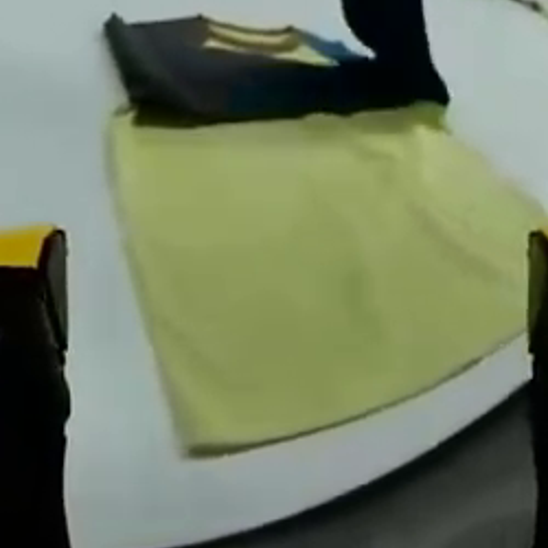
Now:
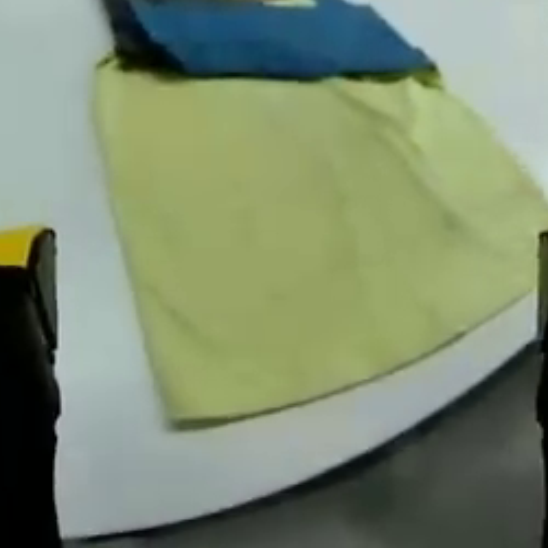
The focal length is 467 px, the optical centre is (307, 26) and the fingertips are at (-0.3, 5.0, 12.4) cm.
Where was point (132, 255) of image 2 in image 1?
[146, 290]
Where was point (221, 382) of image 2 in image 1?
[234, 411]
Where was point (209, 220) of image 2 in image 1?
[222, 257]
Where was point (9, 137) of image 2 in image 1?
[27, 184]
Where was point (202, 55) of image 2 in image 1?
[214, 99]
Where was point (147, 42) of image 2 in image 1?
[160, 90]
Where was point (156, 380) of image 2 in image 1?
[170, 408]
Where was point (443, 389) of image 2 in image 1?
[460, 413]
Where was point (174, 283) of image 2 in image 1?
[187, 318]
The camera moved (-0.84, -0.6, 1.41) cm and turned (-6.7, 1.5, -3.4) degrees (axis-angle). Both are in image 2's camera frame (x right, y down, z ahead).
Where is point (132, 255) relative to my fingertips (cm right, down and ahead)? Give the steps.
Match in image 1: (146, 290)
Lens distortion: too large to triangulate
Estimated depth ≈ 19.9 cm
Right of the camera ≈ -8.6 cm
Down from the camera ≈ 11.3 cm
Offset = (right, down, depth) − fingertips = (-8.6, 11.3, 19.9) − (-0.3, 5.0, 12.4) = (-8.3, 6.3, 7.5) cm
Between the fingers? no
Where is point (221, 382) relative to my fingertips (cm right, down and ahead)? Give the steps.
Match in image 1: (234, 411)
Lens distortion: too large to triangulate
Estimated depth ≈ 15.9 cm
Right of the camera ≈ -3.8 cm
Down from the camera ≈ 15.7 cm
Offset = (right, down, depth) − fingertips = (-3.8, 15.7, 15.9) − (-0.3, 5.0, 12.4) = (-3.5, 10.7, 3.5) cm
Between the fingers? no
